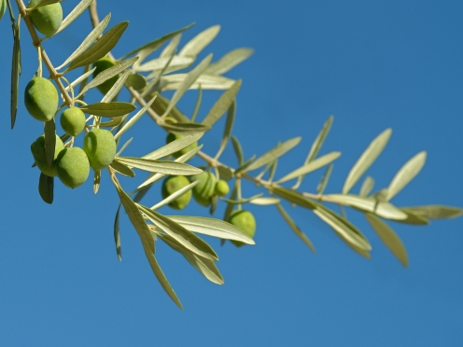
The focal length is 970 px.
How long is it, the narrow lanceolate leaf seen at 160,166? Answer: 47 mm
